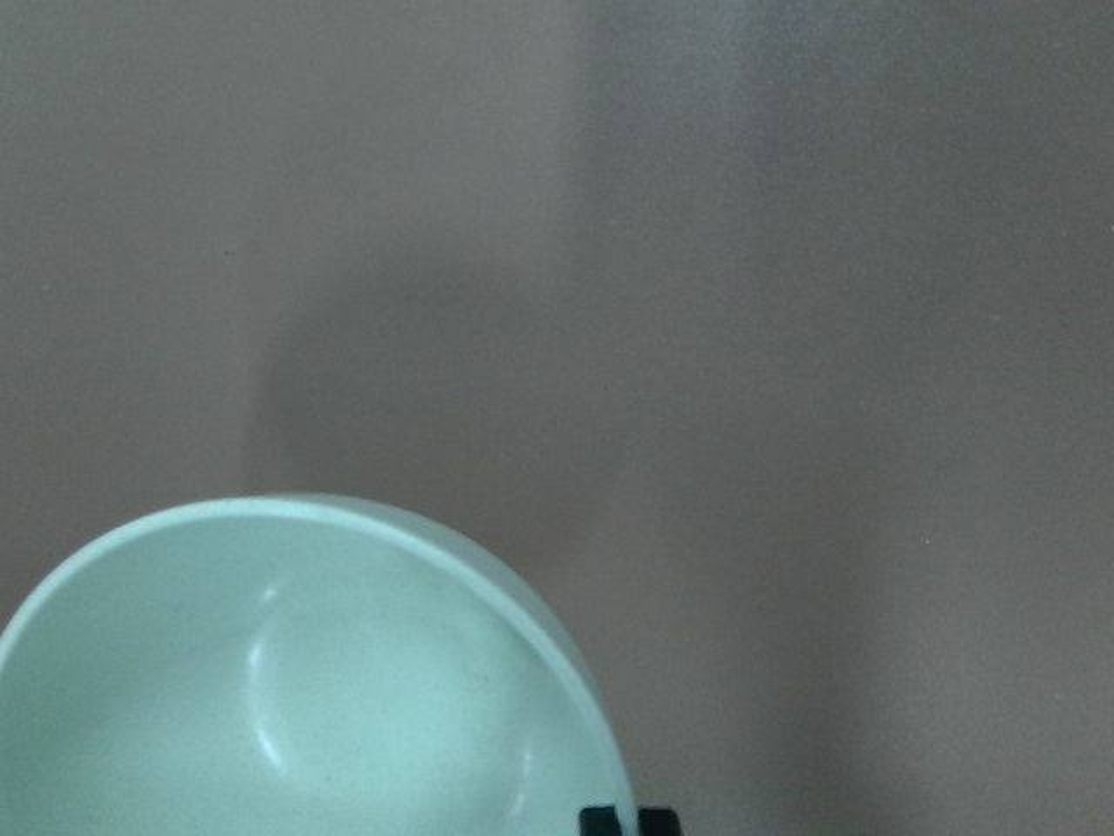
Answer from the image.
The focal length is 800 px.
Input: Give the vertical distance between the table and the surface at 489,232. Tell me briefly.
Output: The surface at 489,232 is 0.000 meters above the table.
